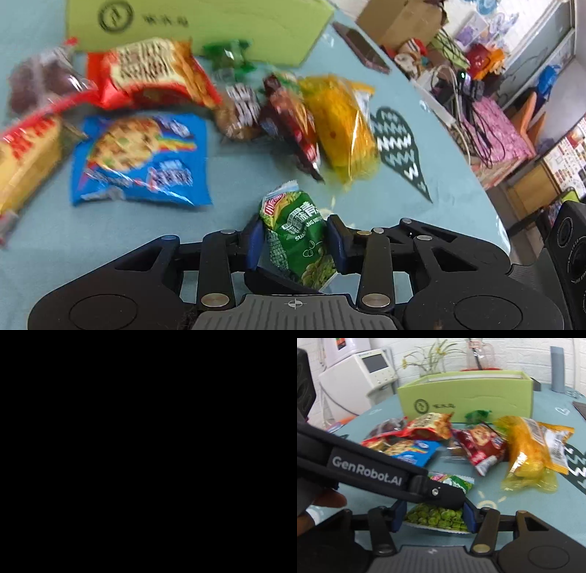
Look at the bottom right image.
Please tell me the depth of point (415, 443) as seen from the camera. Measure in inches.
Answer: about 9.8 inches
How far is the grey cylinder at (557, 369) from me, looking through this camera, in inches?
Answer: about 17.6 inches
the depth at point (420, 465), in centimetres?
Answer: about 21.8 centimetres
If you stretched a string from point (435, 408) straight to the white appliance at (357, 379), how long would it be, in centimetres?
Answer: about 60.6 centimetres
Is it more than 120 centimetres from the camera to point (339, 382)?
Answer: no
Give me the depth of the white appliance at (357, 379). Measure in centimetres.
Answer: about 69.3 centimetres
